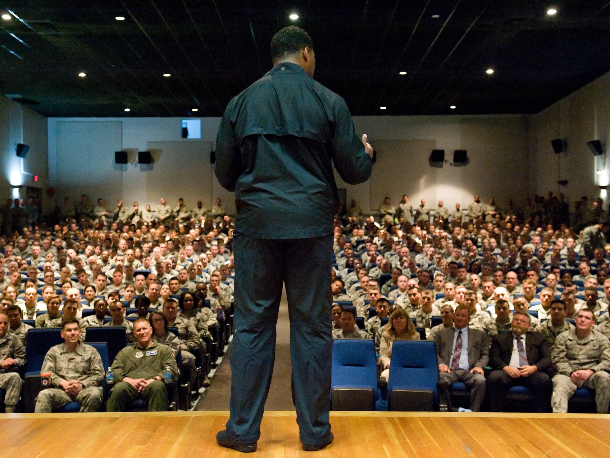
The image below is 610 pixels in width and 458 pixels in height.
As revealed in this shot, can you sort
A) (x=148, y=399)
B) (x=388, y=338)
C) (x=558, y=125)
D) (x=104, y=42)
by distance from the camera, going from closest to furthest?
1. (x=148, y=399)
2. (x=388, y=338)
3. (x=104, y=42)
4. (x=558, y=125)

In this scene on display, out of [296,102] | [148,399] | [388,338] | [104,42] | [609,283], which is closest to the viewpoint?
[296,102]

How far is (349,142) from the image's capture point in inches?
86.3

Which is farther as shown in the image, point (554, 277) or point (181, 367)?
point (554, 277)

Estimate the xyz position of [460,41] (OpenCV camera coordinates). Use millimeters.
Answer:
(2968, -3567, 12373)

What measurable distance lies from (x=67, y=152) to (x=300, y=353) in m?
19.7

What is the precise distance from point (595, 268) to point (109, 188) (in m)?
14.6

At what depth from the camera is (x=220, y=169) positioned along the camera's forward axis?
2.27 m

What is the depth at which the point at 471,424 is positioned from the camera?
7.83ft

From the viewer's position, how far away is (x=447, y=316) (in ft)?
20.5

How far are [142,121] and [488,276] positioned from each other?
14017 millimetres

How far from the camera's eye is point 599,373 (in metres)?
5.19

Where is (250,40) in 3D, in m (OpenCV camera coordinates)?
(-1.03, -3.57, 12.20)

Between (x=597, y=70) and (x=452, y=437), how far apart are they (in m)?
14.6

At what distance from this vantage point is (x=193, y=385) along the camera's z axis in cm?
637

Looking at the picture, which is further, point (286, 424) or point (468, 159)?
point (468, 159)

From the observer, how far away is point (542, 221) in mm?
17095

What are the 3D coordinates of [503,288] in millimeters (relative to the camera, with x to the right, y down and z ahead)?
(2582, 774, 8462)

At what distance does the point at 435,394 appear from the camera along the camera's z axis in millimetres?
4914

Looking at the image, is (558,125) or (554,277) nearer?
(554,277)

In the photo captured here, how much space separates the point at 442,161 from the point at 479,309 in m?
13.4

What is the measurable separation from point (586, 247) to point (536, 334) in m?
7.71

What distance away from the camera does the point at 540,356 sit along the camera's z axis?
221 inches
